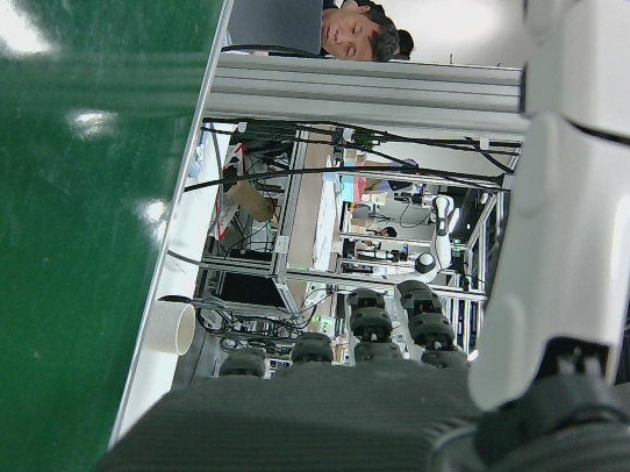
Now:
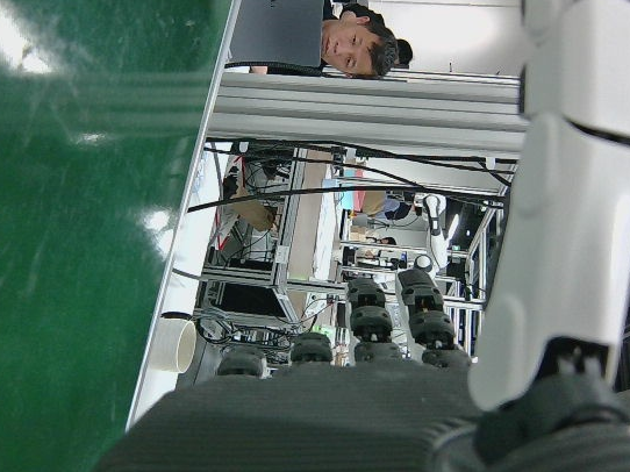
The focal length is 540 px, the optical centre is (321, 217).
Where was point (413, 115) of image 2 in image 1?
[408, 96]
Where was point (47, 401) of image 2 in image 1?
[49, 349]
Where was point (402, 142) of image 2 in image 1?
[397, 122]
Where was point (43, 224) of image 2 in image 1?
[46, 178]
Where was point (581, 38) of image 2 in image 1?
moved
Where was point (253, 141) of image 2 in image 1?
[252, 121]
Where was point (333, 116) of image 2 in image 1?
[329, 97]
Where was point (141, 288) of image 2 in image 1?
[139, 252]
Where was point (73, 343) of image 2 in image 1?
[74, 296]
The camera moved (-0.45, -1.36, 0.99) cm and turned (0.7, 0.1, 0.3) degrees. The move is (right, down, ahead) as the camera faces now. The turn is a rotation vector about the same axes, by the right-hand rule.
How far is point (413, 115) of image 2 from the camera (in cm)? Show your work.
Match in image 1: (408, 96)
Lens distortion: small
Without the rotation = (408, 96) rotated by (-0.7, -0.1, -0.3) degrees = (406, 102)
Parallax in y = 102 - 115 = -13 px
Pixels from centre = 102 - 217 = -115 px
Depth = (focal length * move down - pixels from centre * move ahead) / parallax = (540 * (-1.36) - (-115) * 0.99) / (-13) = (-734.4 - (-113.85)) / (-13) = -620.55 / (-13) = 47.7 cm
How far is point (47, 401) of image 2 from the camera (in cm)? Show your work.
Match in image 1: (49, 349)
Lens distortion: small
Without the rotation = (49, 349) rotated by (-0.7, -0.1, -0.3) degrees = (48, 358)
Parallax in y = 358 - 401 = -43 px
Pixels from centre = 358 - 217 = 141 px
Depth = (focal length * move down - pixels from centre * move ahead) / parallax = (540 * (-1.36) - 141 * 0.99) / (-43) = (-734.4 - 139.59) / (-43) = -873.99 / (-43) = 20.3 cm
